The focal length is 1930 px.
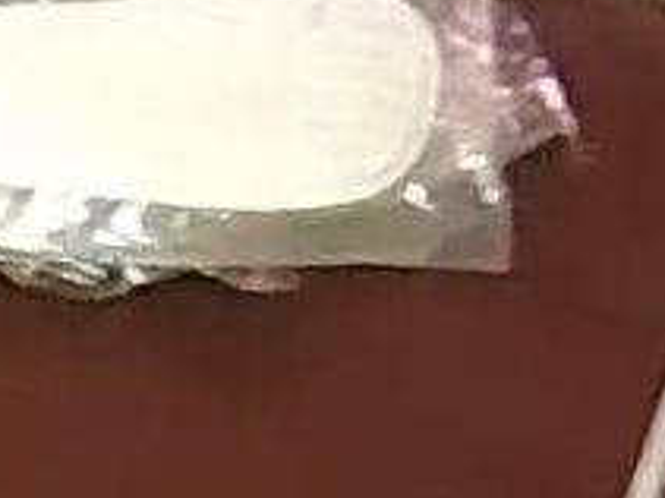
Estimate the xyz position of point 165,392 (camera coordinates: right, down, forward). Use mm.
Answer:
(-64, 55, 739)

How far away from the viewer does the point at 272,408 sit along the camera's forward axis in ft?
2.43

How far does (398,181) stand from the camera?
0.76 m

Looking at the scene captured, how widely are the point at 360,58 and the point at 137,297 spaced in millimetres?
131

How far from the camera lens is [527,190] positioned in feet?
2.87

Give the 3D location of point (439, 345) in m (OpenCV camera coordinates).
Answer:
(0.043, 0.039, 0.784)

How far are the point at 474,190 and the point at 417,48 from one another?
0.207ft

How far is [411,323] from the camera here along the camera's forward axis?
78.7 centimetres

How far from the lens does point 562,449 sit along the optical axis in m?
0.74

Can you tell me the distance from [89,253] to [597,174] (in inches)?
9.91

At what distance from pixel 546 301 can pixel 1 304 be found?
0.748ft

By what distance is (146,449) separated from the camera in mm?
717

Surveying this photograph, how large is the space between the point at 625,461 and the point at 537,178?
188mm

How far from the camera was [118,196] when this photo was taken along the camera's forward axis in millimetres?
760

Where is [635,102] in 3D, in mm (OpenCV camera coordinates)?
(145, -71, 950)

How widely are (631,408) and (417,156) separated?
12.9cm

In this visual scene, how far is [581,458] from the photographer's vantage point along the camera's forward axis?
741 mm

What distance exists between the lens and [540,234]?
852 mm
